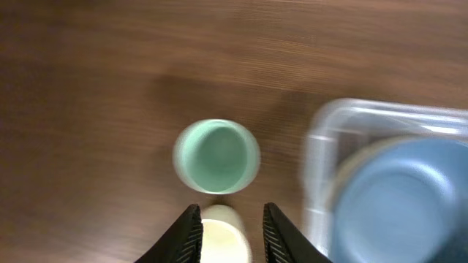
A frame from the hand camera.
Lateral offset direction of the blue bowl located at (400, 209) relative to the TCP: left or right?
Right

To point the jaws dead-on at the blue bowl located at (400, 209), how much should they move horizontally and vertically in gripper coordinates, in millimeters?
198 millimetres to the right, 134 millimetres down

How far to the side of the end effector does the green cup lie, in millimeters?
24 millimetres to the left

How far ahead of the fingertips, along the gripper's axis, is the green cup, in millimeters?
203 millimetres

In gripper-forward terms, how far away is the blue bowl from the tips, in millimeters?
141 millimetres

